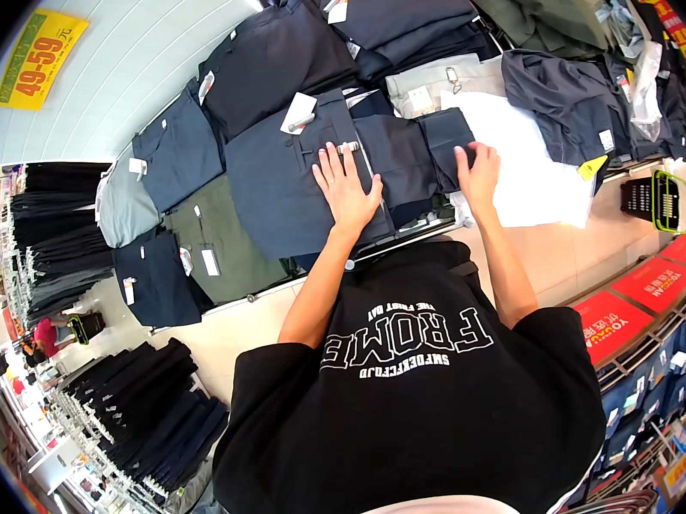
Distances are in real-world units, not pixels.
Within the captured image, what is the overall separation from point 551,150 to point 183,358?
238.1 cm

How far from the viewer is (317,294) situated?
1.390 feet

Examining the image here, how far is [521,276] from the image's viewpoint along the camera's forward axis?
37.0 centimetres

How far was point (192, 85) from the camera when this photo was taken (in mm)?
522

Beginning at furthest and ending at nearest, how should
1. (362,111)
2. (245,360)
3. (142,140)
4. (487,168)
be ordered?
(142,140) → (362,111) → (487,168) → (245,360)

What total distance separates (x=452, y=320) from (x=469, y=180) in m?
0.271

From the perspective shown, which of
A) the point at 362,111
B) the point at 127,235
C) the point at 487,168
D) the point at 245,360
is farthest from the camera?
the point at 127,235

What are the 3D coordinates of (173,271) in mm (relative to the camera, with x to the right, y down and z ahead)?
(-493, 41, 652)

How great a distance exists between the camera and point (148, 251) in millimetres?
674

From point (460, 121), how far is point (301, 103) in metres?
0.332

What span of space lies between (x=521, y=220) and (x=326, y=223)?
17.77 inches

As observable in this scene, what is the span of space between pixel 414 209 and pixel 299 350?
355 mm

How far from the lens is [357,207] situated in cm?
46.0

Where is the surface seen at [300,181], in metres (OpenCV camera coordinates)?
(-0.083, -0.147, 0.494)

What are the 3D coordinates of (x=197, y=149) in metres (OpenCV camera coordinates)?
(-0.391, -0.287, 0.587)

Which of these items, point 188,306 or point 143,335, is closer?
point 188,306

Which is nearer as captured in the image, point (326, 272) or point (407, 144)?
point (326, 272)

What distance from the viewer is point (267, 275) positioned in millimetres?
653

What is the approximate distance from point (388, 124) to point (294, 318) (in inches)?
15.67

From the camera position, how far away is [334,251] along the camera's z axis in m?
0.450

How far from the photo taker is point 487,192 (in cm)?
42.0

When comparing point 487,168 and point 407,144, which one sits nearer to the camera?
point 487,168

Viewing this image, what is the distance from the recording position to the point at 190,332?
175.1cm
